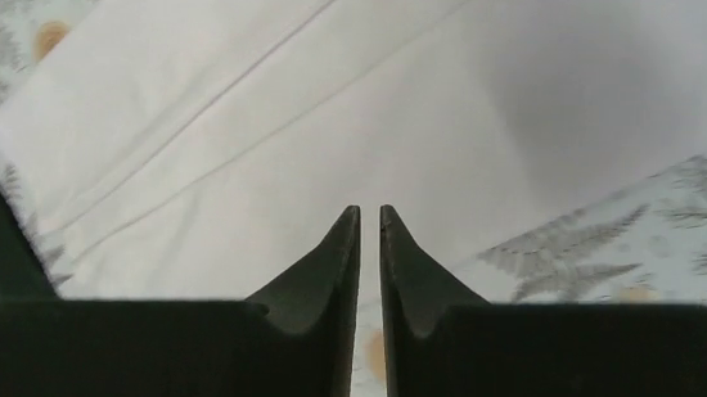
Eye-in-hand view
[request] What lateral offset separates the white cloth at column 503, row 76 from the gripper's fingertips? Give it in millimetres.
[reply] 60 mm to the right
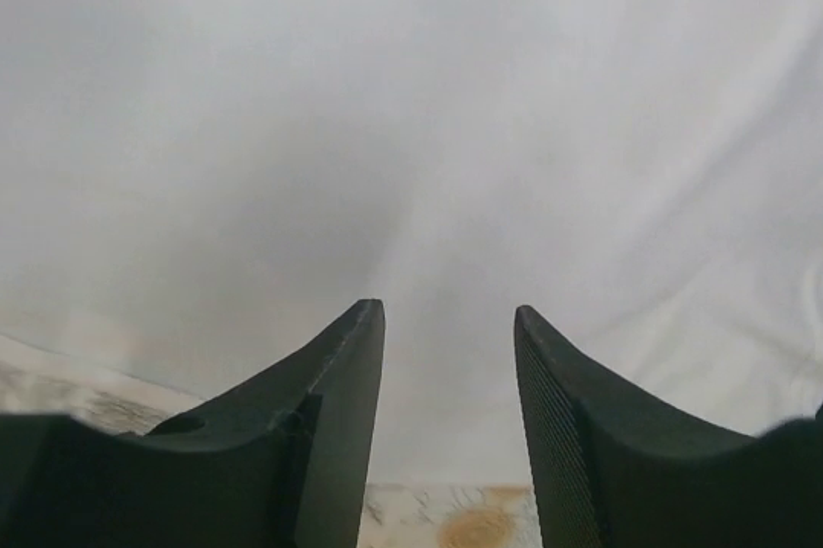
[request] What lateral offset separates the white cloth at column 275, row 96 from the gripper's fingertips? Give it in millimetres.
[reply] 55 mm to the left
